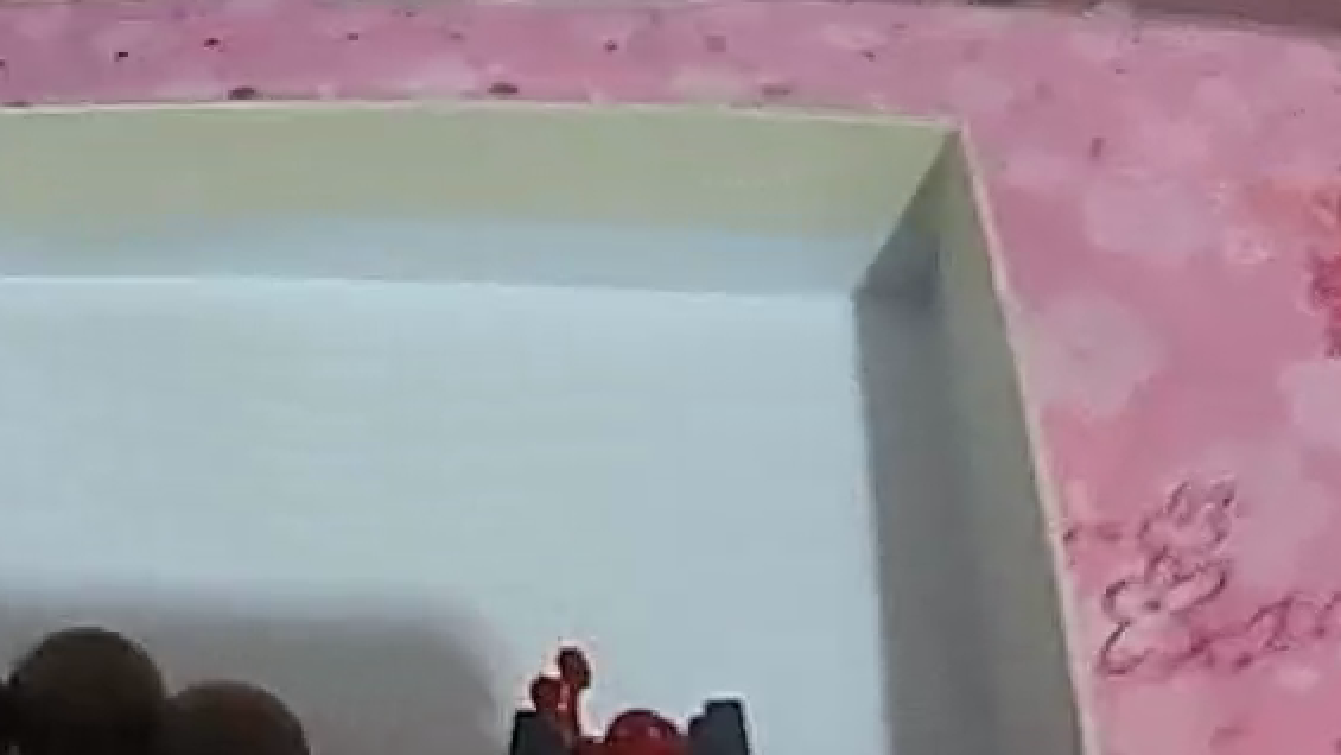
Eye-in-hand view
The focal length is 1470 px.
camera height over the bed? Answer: 13.9 cm
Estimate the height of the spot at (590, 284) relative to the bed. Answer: 0.0 cm
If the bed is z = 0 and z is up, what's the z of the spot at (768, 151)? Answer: 1.9 cm
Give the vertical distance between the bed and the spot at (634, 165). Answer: 1.7 cm
